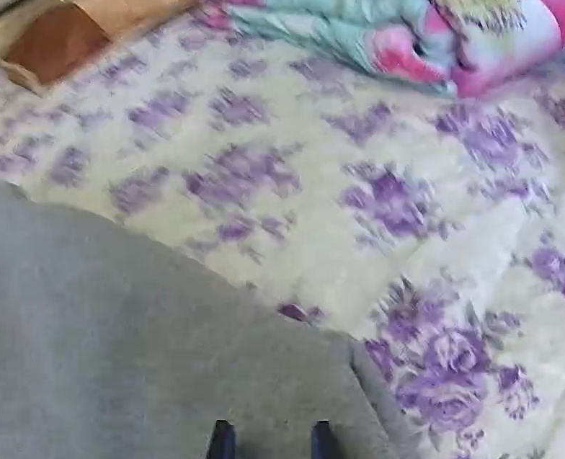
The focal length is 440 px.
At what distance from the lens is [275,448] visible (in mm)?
127

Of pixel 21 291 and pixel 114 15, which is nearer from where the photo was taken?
pixel 21 291

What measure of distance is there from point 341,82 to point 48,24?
0.527 m

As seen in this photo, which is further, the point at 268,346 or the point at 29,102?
the point at 29,102

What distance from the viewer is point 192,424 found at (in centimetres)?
13.5

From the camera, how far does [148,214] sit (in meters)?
0.267

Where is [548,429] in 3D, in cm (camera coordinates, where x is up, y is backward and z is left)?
(-7.4, -14.1, -10.8)

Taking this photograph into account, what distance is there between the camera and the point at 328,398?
13.5 cm

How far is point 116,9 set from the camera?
556 mm

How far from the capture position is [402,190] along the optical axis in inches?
9.36

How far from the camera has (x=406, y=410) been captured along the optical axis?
160 millimetres

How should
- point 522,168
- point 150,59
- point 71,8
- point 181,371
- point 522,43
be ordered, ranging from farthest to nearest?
point 71,8 > point 150,59 > point 522,43 > point 522,168 > point 181,371

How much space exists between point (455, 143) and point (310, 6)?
221mm

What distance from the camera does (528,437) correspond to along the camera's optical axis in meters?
0.141

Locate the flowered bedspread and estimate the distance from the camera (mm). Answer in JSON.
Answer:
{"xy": [562, 408], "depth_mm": 145}

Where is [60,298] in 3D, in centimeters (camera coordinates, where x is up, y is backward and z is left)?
(-2.6, -16.9, 9.3)

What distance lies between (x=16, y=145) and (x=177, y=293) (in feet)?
1.184

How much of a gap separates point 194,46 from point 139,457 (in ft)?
1.515
